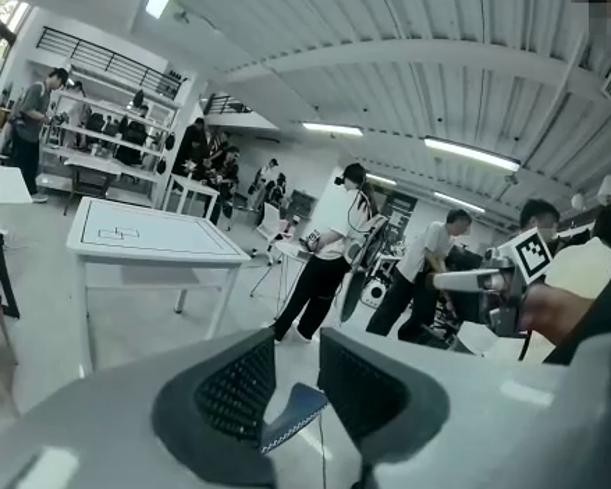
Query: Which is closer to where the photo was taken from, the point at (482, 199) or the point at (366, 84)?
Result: Pretty sure it's the point at (366, 84).
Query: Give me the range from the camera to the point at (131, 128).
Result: I'd estimate 7.3ft.
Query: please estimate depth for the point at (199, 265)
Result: Its depth is about 2.8ft.
